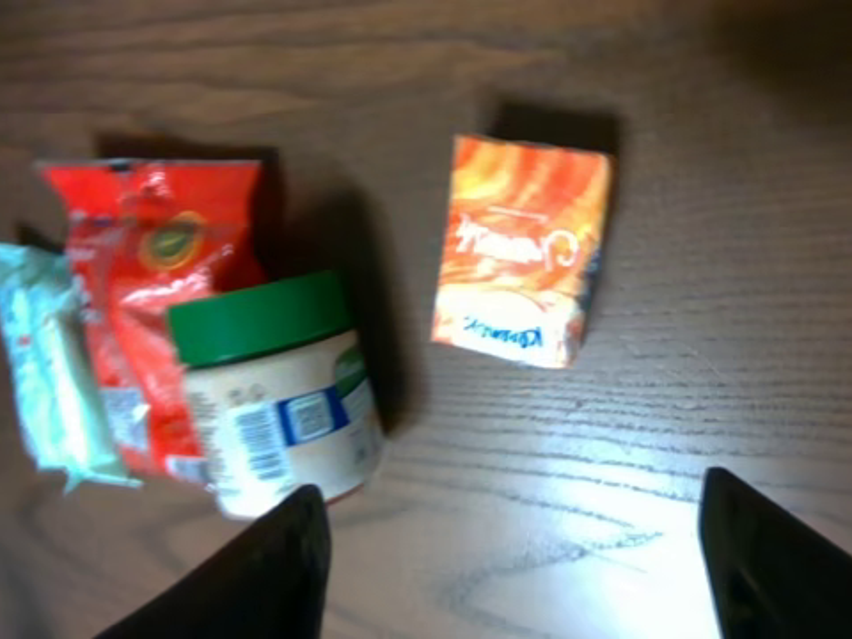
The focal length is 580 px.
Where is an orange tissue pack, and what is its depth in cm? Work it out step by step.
Location: (528, 187)
Edge pixels: (505, 358), (535, 145)
Span in the image = √((535 - 505)² + (358 - 145)²) = 215 px
Actual span ≈ 7.1 cm
Depth = focal length · actual span / span in the image = 580 · 7.1 / 215 = 19.2 cm
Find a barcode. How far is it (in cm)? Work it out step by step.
Location: (254, 423)
Edge pixels: (252, 411), (271, 480)
Span in the image = √((271 - 252)² + (480 - 411)²) = 72 px
Actual span ≈ 2.5 cm
Depth = focal length · actual span / span in the image = 580 · 2.5 / 72 = 20.1 cm
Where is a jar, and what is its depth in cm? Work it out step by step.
Location: (276, 375)
Edge pixels: (193, 416), (364, 374)
Span in the image = √((364 - 193)² + (416 - 374)²) = 176 px
Actual span ≈ 6.1 cm
Depth = focal length · actual span / span in the image = 580 · 6.1 / 176 = 20.1 cm
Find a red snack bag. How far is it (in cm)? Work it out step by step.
Location: (160, 251)
Edge pixels: (150, 162), (165, 472)
Span in the image = √((165 - 150)² + (472 - 162)²) = 310 px
Actual span ≈ 14.1 cm
Depth = focal length · actual span / span in the image = 580 · 14.1 / 310 = 26.4 cm
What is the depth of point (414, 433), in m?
0.25
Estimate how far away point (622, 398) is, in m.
0.22
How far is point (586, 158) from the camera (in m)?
0.18
